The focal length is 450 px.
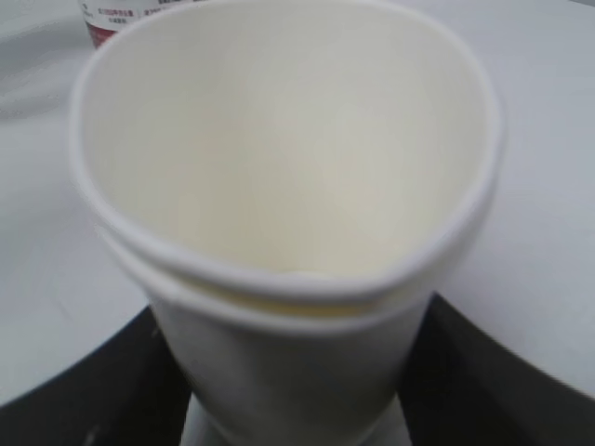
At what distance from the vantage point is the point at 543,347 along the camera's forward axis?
12.6 cm

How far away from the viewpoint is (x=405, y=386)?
102 mm

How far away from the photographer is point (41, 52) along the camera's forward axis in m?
0.302

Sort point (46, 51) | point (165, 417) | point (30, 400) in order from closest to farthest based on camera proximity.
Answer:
1. point (30, 400)
2. point (165, 417)
3. point (46, 51)

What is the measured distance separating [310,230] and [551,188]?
0.342ft

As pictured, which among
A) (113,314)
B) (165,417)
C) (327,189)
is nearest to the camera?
(165,417)

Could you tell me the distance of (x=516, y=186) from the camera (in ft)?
0.584

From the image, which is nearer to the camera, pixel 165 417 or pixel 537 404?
pixel 537 404

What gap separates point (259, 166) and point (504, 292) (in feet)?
0.278

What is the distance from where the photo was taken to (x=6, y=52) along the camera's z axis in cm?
30.7

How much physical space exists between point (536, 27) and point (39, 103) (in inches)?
11.96

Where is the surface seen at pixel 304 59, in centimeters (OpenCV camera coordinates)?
(0.1, -3.2, 10.1)

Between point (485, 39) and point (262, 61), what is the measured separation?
0.769ft

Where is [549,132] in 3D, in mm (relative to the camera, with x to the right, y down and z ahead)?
(111, -33, 205)

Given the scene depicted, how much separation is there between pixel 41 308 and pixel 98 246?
28 millimetres

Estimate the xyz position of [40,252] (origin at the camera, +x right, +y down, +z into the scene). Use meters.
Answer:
(-0.092, 0.016, 0.163)

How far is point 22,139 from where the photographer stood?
0.724 feet

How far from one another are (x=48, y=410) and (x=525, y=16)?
0.349 meters

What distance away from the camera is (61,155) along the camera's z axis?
8.24 inches

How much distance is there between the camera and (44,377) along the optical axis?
4.97 inches

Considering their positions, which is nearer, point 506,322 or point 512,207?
point 506,322

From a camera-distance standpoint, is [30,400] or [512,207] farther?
[512,207]

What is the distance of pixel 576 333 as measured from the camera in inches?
5.06
